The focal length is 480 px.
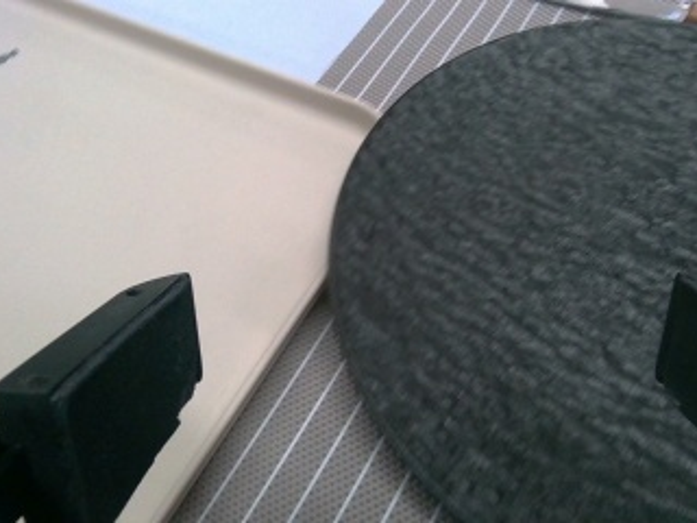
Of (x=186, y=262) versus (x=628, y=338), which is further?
(x=186, y=262)

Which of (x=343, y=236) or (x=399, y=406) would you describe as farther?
(x=343, y=236)

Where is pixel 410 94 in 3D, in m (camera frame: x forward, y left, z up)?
(0.193, -0.026, 0.068)

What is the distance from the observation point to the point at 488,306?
0.157 m

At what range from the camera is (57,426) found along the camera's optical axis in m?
0.059

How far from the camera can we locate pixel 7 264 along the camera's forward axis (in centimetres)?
21.6

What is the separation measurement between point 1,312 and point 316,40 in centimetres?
19.4

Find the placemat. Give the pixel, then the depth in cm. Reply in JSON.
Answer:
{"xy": [292, 434], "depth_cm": 16.4}

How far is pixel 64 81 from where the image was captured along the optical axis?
0.267m

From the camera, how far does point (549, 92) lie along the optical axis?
7.49 inches

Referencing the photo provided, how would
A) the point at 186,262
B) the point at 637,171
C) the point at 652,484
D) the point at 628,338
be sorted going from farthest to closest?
the point at 186,262, the point at 637,171, the point at 628,338, the point at 652,484

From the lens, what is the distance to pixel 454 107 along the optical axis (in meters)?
0.192

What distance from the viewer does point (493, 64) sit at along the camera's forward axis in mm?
196

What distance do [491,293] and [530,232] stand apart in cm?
2.9

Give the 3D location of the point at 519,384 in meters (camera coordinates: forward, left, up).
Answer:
(0.144, -0.053, -0.038)

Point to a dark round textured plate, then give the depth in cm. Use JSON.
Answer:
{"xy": [576, 219], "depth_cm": 16.9}

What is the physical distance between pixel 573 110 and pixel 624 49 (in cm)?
3.5

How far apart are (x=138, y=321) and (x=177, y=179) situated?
0.160 meters

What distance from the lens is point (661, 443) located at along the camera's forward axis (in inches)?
5.18
